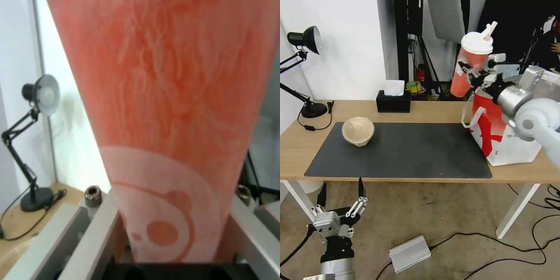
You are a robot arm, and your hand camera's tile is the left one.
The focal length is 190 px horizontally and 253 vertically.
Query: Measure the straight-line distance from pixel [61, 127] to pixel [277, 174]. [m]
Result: approx 2.539 m
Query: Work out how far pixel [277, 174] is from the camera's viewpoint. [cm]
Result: Its depth is about 231.6 cm.
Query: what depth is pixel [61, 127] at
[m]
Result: Approximately 0.956 m.
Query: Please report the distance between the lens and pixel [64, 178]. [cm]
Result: That's 102.4 cm.
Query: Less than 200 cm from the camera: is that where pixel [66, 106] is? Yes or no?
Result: Yes.
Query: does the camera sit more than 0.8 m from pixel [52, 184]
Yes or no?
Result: Yes.
